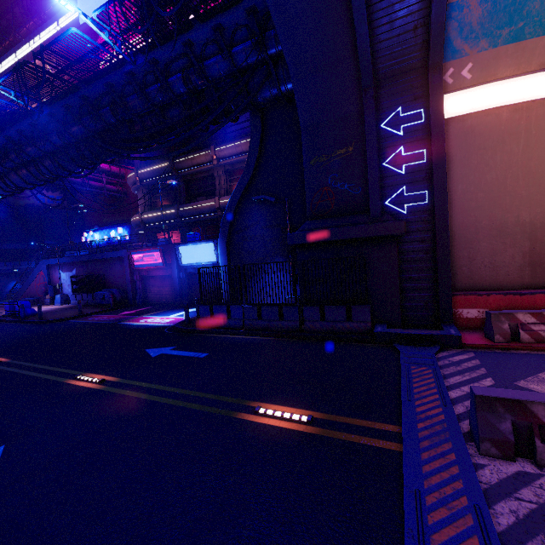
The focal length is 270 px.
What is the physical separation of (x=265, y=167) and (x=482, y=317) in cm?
1237

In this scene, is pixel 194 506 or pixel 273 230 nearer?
pixel 194 506

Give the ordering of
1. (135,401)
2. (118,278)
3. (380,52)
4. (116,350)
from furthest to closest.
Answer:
(118,278) > (116,350) > (380,52) > (135,401)

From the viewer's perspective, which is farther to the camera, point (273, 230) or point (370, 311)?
point (273, 230)

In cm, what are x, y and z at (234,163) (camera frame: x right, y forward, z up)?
(-350, 2519, 1011)

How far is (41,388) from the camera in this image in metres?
7.71

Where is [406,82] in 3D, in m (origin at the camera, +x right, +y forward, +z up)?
(4.74, 9.62, 6.72)

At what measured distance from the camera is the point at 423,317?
10.1 metres

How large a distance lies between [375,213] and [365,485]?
8754mm

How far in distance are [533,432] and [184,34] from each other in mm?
15721

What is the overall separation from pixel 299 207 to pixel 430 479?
42.3ft

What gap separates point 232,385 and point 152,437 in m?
2.25

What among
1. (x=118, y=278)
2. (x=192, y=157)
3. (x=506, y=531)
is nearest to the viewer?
(x=506, y=531)

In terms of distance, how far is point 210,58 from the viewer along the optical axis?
40.3 ft

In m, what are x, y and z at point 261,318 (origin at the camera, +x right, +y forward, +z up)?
(-0.45, 11.61, -1.98)

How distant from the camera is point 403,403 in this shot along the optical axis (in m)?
5.46

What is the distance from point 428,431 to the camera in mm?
4574

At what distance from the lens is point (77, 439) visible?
5.21m

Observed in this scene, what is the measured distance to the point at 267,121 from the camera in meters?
15.2

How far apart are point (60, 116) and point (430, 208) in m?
20.2

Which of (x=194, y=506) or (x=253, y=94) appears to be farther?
(x=253, y=94)

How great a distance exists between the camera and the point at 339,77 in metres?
10.2

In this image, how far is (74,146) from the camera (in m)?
17.7
